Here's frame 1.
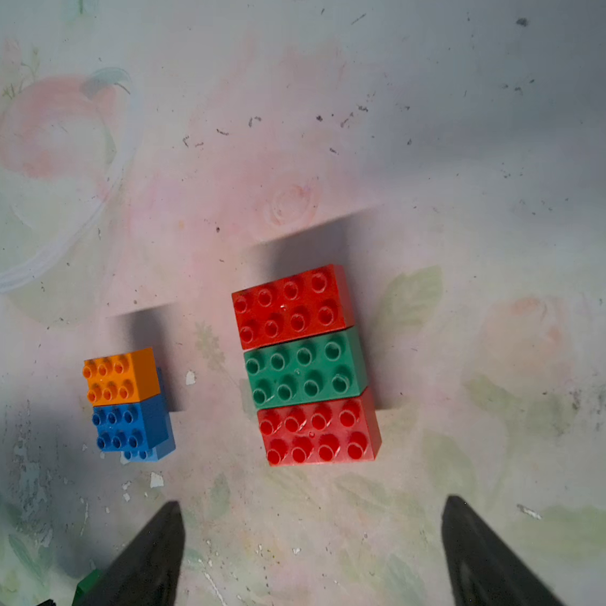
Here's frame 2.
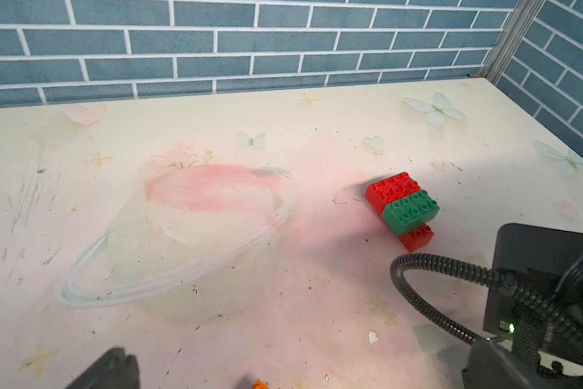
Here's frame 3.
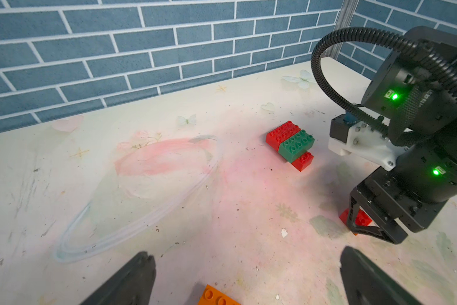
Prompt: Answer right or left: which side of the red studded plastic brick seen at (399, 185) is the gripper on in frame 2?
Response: Left.

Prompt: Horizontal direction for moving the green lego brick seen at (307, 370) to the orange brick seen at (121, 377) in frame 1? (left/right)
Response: Left.

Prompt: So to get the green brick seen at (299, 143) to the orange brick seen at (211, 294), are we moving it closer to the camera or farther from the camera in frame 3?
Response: Closer.

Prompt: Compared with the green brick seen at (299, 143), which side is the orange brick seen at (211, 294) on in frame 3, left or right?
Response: Left.

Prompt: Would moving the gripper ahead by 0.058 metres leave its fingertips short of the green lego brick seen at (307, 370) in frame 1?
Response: Yes.

